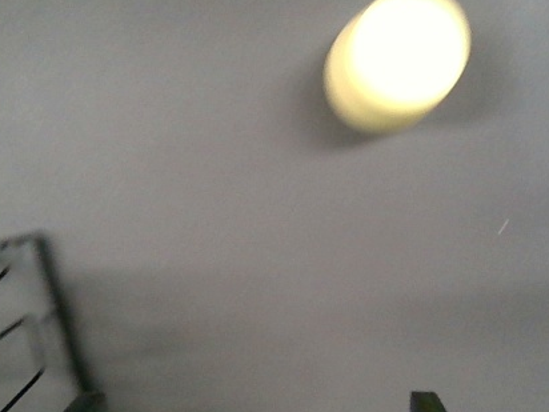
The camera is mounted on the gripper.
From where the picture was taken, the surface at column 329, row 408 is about 368 mm away.
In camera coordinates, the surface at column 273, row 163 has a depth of 344 mm.
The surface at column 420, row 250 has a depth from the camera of 349 mm.
